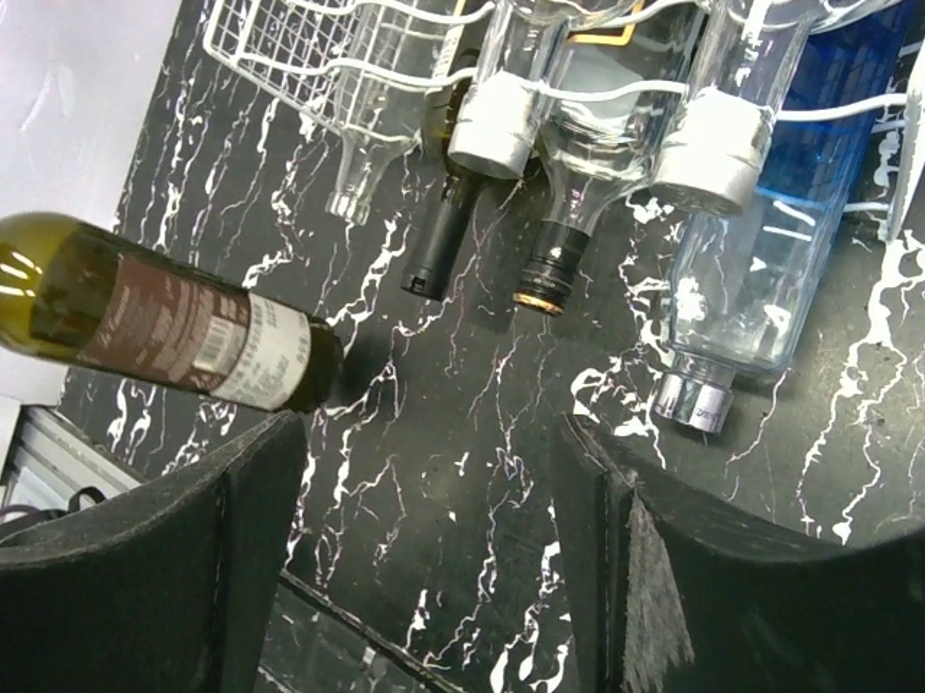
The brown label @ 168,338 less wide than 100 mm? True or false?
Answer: True
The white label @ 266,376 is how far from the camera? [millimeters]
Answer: 379 mm
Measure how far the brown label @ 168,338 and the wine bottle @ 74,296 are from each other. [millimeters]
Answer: 50 mm
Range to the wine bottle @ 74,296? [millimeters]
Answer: 290 mm
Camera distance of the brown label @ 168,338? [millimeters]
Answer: 327 mm
